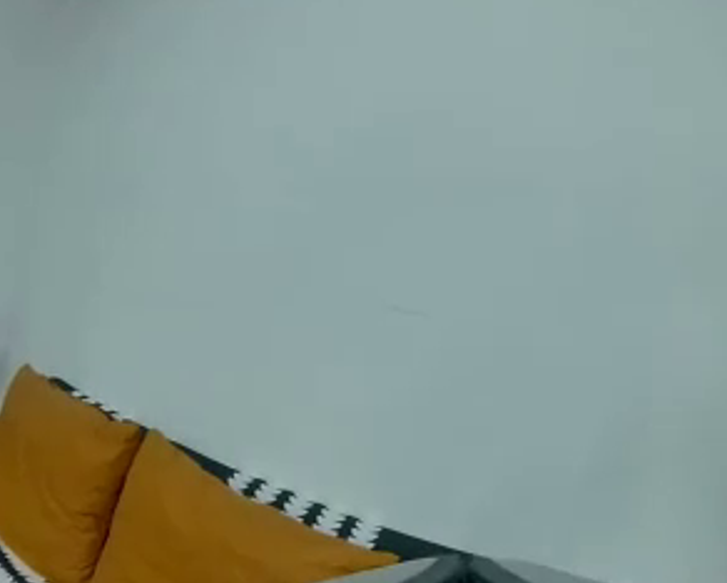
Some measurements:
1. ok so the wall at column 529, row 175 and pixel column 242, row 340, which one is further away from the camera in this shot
It's pixel column 242, row 340.
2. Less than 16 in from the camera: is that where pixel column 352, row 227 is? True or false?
false
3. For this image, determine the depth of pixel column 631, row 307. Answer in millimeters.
Pixel column 631, row 307 sits about 468 mm away.
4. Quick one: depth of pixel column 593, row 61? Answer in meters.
Estimated at 0.542 m.
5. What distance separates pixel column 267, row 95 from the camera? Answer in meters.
Its depth is about 0.783 m.
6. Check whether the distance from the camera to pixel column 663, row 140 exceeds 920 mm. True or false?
false
